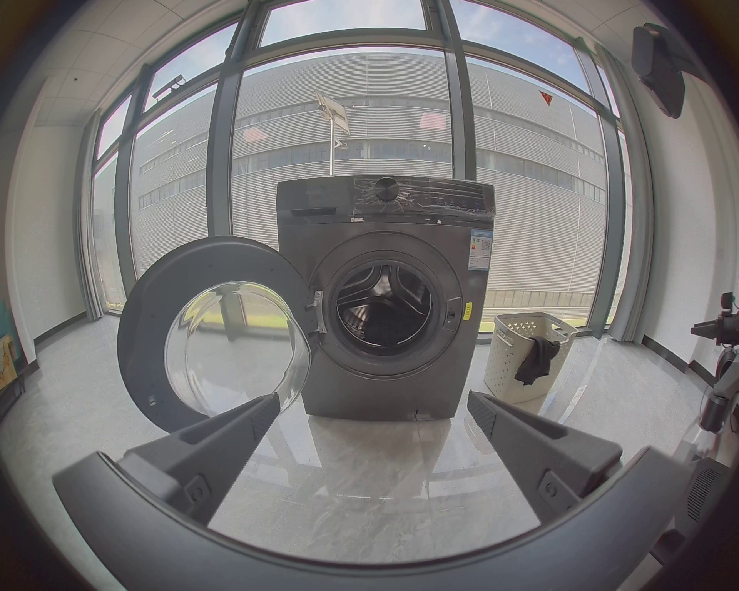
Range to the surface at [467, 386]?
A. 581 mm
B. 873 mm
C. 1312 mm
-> B. 873 mm
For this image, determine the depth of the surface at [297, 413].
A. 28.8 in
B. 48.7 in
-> A. 28.8 in
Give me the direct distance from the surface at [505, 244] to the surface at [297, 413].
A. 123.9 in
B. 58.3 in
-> B. 58.3 in
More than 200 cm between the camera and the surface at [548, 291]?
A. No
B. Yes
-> A. No
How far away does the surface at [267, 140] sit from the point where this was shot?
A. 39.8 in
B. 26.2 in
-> A. 39.8 in
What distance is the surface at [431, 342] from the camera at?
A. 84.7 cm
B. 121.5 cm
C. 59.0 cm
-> C. 59.0 cm
